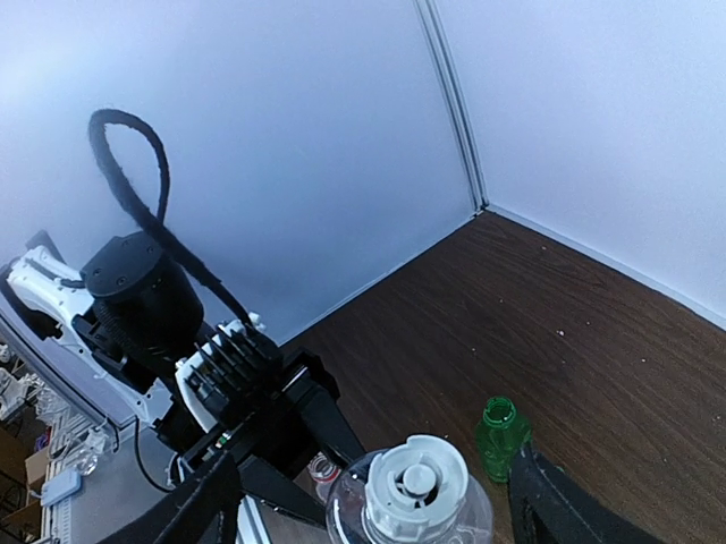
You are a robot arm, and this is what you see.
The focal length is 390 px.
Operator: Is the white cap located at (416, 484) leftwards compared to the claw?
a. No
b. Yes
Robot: a. No
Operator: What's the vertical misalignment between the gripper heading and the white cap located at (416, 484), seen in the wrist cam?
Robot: 0.5 inches down.
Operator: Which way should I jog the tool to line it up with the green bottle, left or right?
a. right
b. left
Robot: a. right
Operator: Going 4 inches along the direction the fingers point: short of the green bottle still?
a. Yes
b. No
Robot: a. Yes
